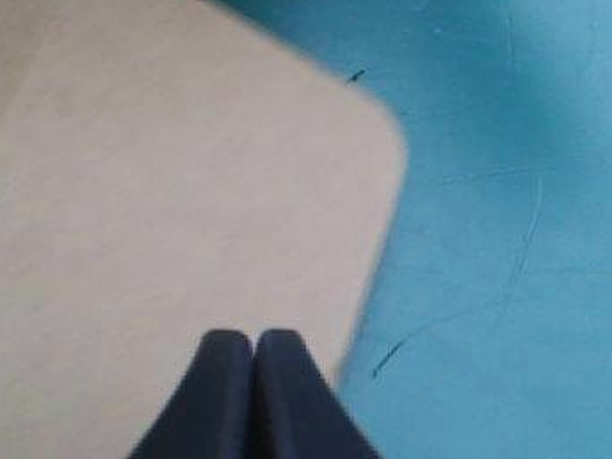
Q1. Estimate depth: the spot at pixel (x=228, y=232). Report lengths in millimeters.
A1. About 232 millimeters

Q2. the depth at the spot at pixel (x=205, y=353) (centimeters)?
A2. About 11.0 centimeters

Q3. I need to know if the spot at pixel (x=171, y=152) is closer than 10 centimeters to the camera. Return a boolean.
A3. False

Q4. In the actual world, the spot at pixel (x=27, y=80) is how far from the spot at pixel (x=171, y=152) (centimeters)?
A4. About 4.8 centimeters

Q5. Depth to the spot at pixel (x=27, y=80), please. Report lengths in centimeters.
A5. About 24.5 centimeters

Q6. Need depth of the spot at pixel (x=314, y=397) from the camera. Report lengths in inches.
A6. About 3.9 inches

